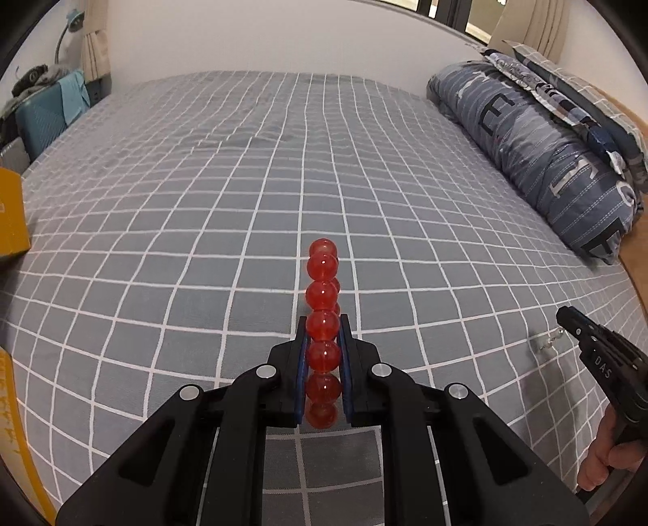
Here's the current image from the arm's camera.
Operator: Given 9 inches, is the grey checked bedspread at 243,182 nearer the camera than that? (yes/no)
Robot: No.
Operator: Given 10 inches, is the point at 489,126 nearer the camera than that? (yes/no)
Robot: No.
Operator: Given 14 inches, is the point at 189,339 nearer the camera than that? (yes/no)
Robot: Yes.
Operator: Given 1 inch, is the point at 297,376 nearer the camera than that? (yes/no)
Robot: No.
